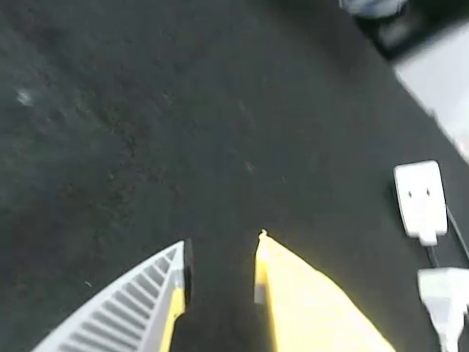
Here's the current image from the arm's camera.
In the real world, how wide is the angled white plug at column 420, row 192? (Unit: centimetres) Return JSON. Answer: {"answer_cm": 3.0}
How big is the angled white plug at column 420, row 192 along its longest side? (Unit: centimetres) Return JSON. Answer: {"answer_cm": 5.9}
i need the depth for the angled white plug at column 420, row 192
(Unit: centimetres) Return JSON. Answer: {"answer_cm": 31.2}
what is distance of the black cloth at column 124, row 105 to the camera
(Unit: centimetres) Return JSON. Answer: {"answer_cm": 21.6}
